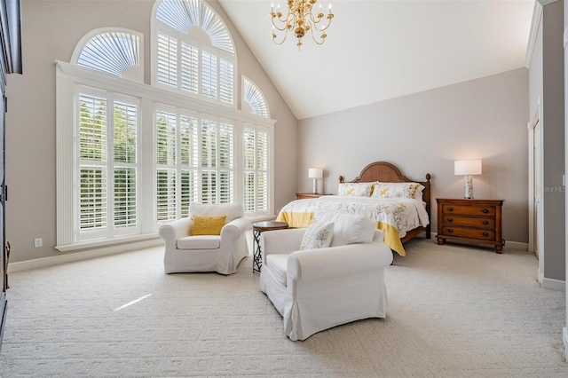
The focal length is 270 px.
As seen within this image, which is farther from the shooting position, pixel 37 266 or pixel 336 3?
pixel 336 3

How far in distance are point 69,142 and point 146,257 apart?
1907 millimetres

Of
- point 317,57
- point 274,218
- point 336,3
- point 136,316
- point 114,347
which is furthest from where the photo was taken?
point 274,218

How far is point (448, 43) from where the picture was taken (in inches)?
173

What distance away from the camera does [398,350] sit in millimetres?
1764

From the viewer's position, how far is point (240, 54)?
6.12 metres

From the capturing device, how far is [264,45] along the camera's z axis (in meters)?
6.01

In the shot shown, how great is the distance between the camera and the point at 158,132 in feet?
15.6

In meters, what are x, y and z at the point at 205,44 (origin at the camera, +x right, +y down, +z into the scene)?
(-1.56, -2.86, 5.43)

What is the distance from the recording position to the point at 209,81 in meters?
5.53

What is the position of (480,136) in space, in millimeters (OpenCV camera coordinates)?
(3403, -914, 4742)

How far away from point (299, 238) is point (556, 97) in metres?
2.94

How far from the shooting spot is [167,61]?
4.86 metres

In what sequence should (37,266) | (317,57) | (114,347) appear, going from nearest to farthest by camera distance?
1. (114,347)
2. (37,266)
3. (317,57)

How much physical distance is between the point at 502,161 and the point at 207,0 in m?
6.20

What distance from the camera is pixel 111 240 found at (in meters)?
4.14

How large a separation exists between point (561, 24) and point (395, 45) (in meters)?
2.33

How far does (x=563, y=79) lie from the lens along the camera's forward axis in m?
2.70

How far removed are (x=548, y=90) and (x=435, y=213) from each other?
2.84 meters

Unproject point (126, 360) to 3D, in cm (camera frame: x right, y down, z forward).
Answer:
(-96, 105, 167)

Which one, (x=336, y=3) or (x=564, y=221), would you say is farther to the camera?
(x=336, y=3)

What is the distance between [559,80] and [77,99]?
5.77 meters

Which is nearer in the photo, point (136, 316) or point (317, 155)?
point (136, 316)
